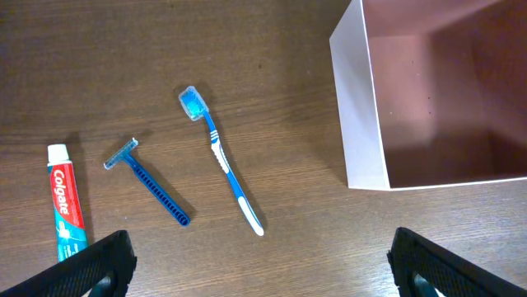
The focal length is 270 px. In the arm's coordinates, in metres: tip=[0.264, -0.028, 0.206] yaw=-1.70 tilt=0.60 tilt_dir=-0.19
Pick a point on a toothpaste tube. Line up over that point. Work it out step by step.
Toothpaste tube: pixel (72, 240)
Spot straight below the gripper: (255, 205)
Gap right in the image ≈ -0.196 m
Gap up in the image ≈ -0.037 m
Image right, in the arm's axes = (cos(yaw), sin(yaw)) = (cos(-1.70), sin(-1.70)) = (-0.129, -0.992)
Image up, in the arm's axes = (-sin(yaw), cos(yaw)) = (0.992, -0.129)
Move = gap right * image right + gap up * image up = -0.196 * (-0.129, -0.992) + (-0.037) * (0.992, -0.129) = (-0.011, 0.199) m
Target = tip + move = (0.264, -0.028) + (-0.011, 0.199) = (0.253, 0.171) m
Distance to move = sqrt((-0.011)^2 + 0.199^2) = 0.199 m
Lined up already (within 0.02 m)? 0.199 >= 0.02, so no
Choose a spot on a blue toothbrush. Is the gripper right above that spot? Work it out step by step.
Blue toothbrush: pixel (193, 103)
Spot straight below the gripper: (255, 205)
Gap right in the image ≈ -0.075 m
Gap up in the image ≈ 0.116 m
Image right, in the arm's axes = (cos(yaw), sin(yaw)) = (cos(-1.70), sin(-1.70)) = (-0.129, -0.992)
Image up, in the arm's axes = (-sin(yaw), cos(yaw)) = (0.992, -0.129)
Move = gap right * image right + gap up * image up = -0.075 * (-0.129, -0.992) + 0.116 * (0.992, -0.129) = (0.125, 0.059) m
Target = tip + move = (0.264, -0.028) + (0.125, 0.059) = (0.389, 0.031) m
Distance to move = sqrt(0.125^2 + 0.059^2) = 0.138 m
Lined up (within 0.02 m)? 0.138 >= 0.02, so no
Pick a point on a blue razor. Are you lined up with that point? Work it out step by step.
Blue razor: pixel (121, 156)
Spot straight below the gripper: (255, 205)
Gap right in the image ≈ -0.152 m
Gap up in the image ≈ 0.055 m
Image right, in the arm's axes = (cos(yaw), sin(yaw)) = (cos(-1.70), sin(-1.70)) = (-0.129, -0.992)
Image up, in the arm's axes = (-sin(yaw), cos(yaw)) = (0.992, -0.129)
Move = gap right * image right + gap up * image up = -0.152 * (-0.129, -0.992) + 0.055 * (0.992, -0.129) = (0.074, 0.144) m
Target = tip + move = (0.264, -0.028) + (0.074, 0.144) = (0.338, 0.116) m
Distance to move = sqrt(0.074^2 + 0.144^2) = 0.162 m
Lined up (within 0.02 m)? 0.162 >= 0.02, so no
